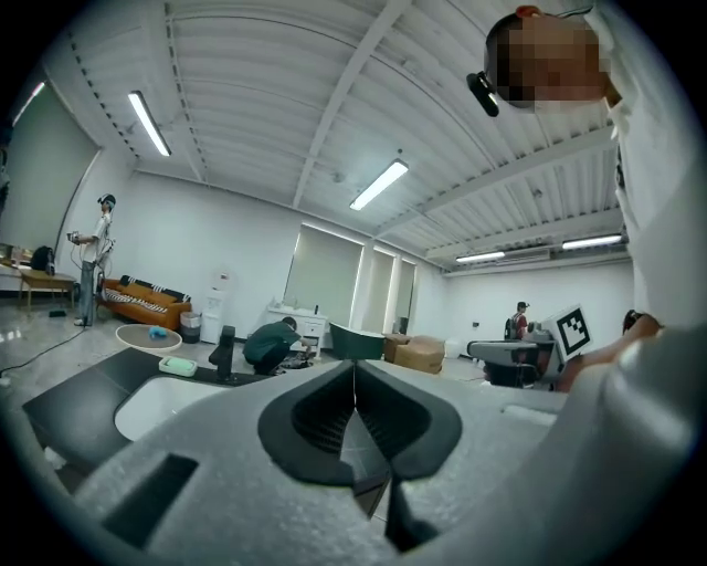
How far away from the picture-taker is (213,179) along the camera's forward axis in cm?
231.4

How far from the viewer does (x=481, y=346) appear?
7.99 inches

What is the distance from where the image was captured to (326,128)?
1.365 meters

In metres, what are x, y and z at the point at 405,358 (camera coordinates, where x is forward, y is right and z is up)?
(2.849, 0.952, -1.473)

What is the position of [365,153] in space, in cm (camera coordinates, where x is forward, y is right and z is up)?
(181.7, 13.3, 160.4)

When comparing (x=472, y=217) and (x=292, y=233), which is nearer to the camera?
(x=472, y=217)

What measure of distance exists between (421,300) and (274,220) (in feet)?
13.987

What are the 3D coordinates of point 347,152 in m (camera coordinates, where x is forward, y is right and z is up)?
(1.840, -0.092, 1.642)

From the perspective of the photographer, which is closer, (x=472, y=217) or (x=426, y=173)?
(x=426, y=173)

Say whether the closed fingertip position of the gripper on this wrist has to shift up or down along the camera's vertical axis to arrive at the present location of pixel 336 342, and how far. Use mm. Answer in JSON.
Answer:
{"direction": "down", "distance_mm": 1181}

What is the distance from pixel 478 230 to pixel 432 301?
2537 mm

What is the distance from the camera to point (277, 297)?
308.2 cm

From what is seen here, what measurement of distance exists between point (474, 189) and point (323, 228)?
2.936m

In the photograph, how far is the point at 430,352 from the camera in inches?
106.77

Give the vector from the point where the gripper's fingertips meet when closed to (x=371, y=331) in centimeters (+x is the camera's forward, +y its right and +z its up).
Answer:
(398.8, 42.5, -125.6)

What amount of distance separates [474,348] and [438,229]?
3684mm

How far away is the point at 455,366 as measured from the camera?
3.375 m

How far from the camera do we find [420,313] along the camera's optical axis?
4.576 metres

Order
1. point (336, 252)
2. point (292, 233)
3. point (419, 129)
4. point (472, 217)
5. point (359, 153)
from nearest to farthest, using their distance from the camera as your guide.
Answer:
point (419, 129)
point (359, 153)
point (472, 217)
point (292, 233)
point (336, 252)

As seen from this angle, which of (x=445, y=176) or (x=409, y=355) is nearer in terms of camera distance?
(x=445, y=176)

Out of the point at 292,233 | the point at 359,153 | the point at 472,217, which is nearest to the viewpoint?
the point at 359,153

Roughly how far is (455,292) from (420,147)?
173.29 inches

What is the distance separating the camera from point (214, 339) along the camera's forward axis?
7.199 feet

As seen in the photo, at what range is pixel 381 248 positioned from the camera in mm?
4264

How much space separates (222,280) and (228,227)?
106.2 cm

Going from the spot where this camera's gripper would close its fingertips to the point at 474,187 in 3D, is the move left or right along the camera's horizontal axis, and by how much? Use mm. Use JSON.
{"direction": "right", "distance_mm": 1586}

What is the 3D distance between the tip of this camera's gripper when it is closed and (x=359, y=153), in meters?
2.395
